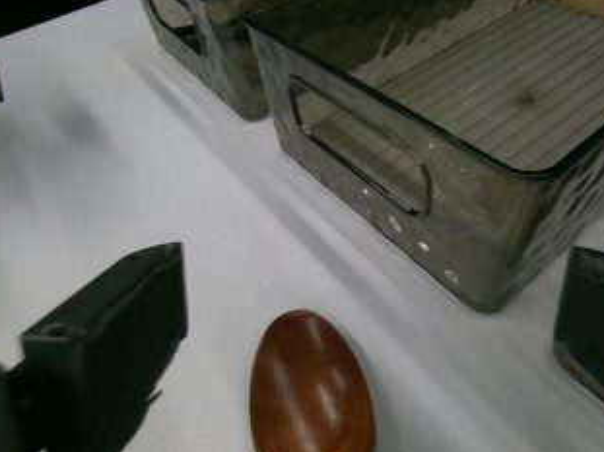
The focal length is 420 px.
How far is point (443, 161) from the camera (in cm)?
12.7
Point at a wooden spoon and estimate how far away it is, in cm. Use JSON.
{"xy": [311, 408], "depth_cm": 13.2}
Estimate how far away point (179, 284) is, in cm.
8.4
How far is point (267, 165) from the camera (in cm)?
23.6
